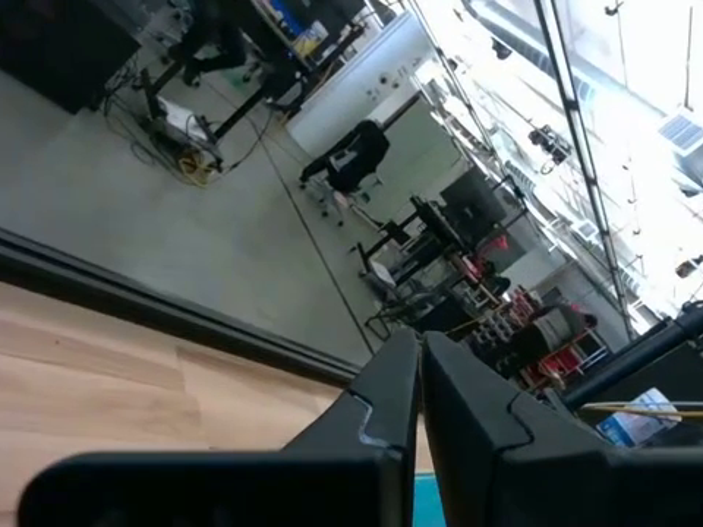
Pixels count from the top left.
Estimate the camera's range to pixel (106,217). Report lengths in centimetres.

195.5cm

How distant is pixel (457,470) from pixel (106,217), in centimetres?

214.3cm

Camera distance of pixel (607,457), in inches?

1.4in

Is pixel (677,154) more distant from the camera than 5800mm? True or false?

False

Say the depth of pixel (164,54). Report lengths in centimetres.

285.8cm

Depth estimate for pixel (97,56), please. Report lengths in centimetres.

218.7cm

